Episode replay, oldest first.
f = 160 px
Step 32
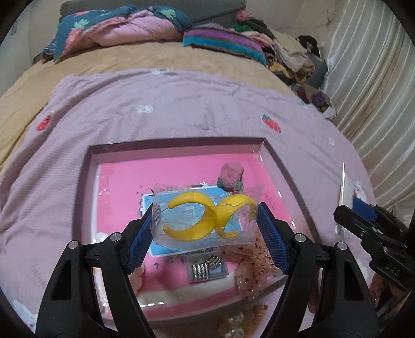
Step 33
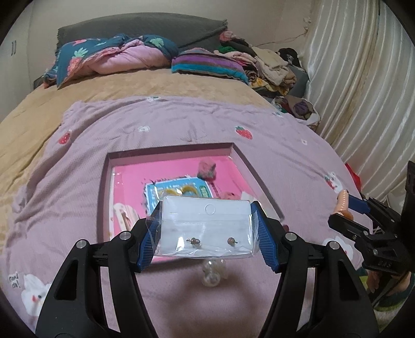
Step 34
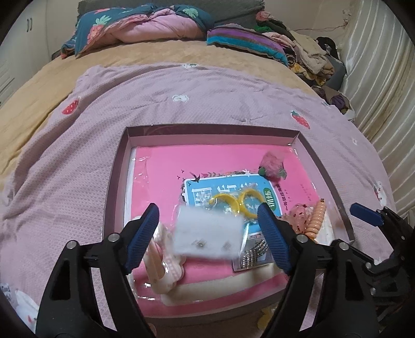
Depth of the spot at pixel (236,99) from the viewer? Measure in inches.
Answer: approximately 13.8 inches
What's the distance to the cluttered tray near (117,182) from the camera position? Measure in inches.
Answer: approximately 6.4 inches
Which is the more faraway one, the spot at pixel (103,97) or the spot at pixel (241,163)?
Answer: the spot at pixel (103,97)
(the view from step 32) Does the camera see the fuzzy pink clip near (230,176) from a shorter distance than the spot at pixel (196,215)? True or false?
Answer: false
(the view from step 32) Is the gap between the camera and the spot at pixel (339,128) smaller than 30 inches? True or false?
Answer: false
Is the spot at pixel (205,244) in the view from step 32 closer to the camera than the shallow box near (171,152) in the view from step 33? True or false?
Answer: true
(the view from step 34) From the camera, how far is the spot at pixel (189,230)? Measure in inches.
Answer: approximately 5.3 inches
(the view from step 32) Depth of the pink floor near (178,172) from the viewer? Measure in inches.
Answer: approximately 9.3 inches
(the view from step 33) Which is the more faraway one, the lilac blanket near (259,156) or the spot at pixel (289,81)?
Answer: the spot at pixel (289,81)
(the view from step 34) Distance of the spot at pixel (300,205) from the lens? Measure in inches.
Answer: approximately 7.0 inches
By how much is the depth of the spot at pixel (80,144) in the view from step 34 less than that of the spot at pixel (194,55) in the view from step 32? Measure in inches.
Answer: 19.1 inches
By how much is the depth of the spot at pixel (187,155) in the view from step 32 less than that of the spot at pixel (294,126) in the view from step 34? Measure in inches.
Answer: 3.0 inches
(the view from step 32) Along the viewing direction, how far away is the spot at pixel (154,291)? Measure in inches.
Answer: approximately 5.1 inches
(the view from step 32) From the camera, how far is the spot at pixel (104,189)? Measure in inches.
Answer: approximately 7.4 inches
